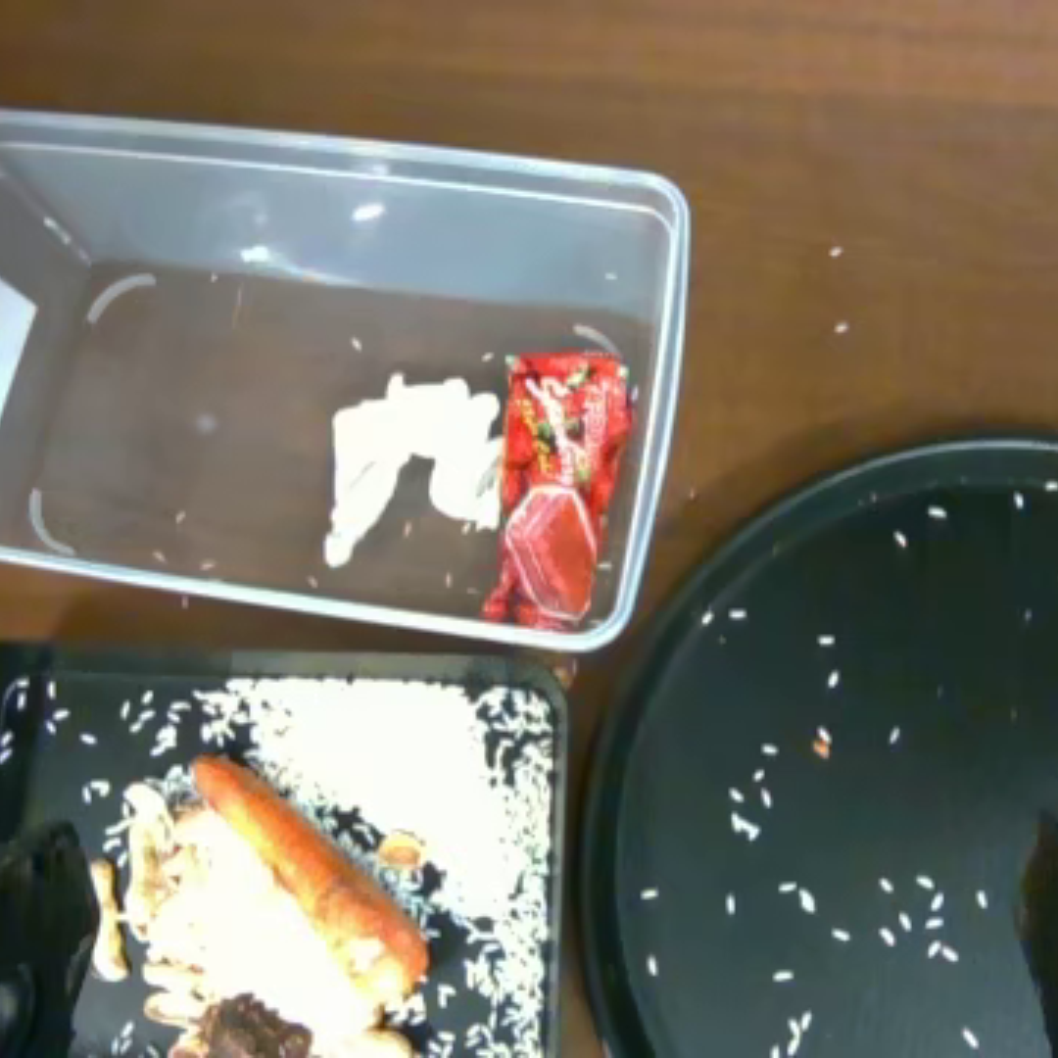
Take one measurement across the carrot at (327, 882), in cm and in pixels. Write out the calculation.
Real span ~ 12.1 cm
Edge pixels: (228, 761), (412, 986)
Apparent span = sqrt((412 - 228)**2 + (986 - 761)**2) = 291 px
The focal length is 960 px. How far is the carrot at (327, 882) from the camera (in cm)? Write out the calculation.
Depth = focal length * real span / apparent span = 960 * 12.1 / 291 = 39.9 cm
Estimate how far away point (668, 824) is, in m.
0.39
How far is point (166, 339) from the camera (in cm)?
47.3
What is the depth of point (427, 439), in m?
0.45
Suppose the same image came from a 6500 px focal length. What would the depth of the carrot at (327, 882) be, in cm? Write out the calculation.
Depth = focal length * real span / apparent span = 6500 * 12.1 / 291 = 270.3 cm
